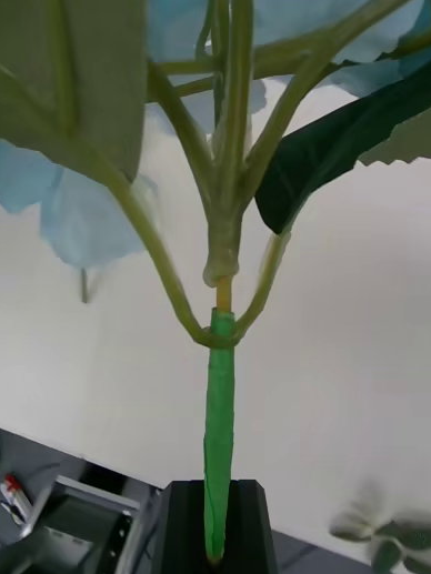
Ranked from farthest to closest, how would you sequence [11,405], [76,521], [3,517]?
1. [3,517]
2. [76,521]
3. [11,405]

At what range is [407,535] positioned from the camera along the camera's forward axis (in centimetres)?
47.8

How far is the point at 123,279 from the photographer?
17.72 inches

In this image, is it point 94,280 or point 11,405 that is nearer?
point 94,280

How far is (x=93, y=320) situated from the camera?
47.2 cm

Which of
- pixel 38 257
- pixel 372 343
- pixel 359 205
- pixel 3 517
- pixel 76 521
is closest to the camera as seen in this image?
pixel 359 205

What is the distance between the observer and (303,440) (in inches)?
18.52

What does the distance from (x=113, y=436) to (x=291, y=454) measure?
0.679 feet

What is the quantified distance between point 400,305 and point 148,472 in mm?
346

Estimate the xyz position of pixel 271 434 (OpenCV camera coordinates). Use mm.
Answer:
(60, 159, 475)

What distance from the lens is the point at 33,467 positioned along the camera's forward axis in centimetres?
151.7

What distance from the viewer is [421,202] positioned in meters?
0.37

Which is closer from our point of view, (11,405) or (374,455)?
(374,455)

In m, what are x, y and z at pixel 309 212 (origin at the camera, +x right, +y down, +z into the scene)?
(0.084, -0.067, 0.395)

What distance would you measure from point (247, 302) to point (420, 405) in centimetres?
19.8

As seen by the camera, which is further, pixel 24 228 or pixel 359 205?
pixel 24 228

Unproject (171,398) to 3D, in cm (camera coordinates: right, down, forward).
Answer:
(-4.9, 12.3, 48.5)

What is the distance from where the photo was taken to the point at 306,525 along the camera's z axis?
506 millimetres

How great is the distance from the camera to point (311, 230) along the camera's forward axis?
1.308 feet

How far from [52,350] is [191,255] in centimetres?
20.4

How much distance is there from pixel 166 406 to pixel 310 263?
22.7cm

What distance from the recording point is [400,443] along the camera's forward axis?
45.0 cm

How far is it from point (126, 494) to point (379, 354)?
1.820 feet
